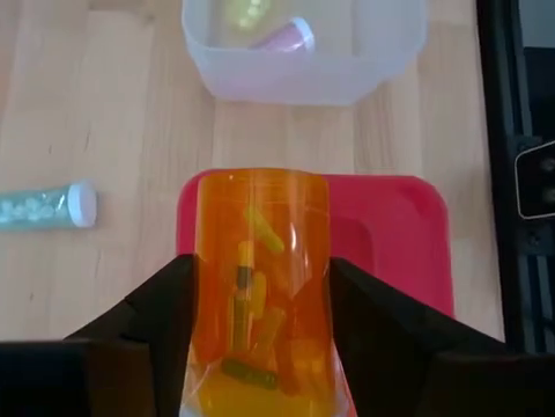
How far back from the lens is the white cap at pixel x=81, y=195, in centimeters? 21.5 centimeters
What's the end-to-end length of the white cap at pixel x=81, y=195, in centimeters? 2.6 centimeters
